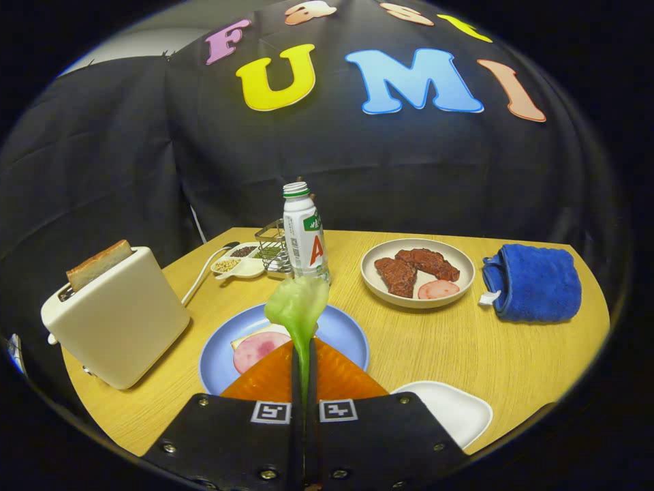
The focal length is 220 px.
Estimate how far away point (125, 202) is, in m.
0.707
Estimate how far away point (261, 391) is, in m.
0.079
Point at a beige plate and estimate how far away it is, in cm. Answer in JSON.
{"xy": [459, 269], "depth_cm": 34.1}
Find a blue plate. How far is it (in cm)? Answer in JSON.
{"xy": [347, 332], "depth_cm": 26.6}
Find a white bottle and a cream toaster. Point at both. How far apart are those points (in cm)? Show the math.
White bottle: at (306, 235), depth ≈ 33.2 cm
Cream toaster: at (122, 321), depth ≈ 20.9 cm
Offset across the image ≈ 27.6 cm
Depth offset = 33.2 − 20.9 = 12.3 cm
Total distance = √(offset across the image² + depth offset²) = √(27.6² + 12.3²) = 30.2 cm
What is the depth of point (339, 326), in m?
0.279
